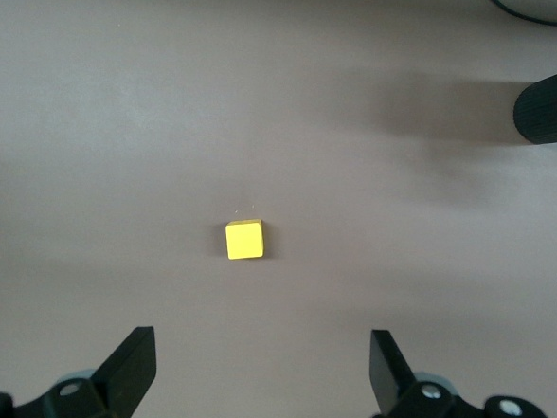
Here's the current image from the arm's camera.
Query: what is distance of the block seen at column 244, row 240 to the camera
Give it in mm.
Result: 528 mm
Query: The spot at pixel column 130, row 248: less than 1200 mm from camera? Yes or no?
Result: Yes
Query: Say the depth of the spot at pixel column 378, row 154. Give it in mm.
Result: 563 mm
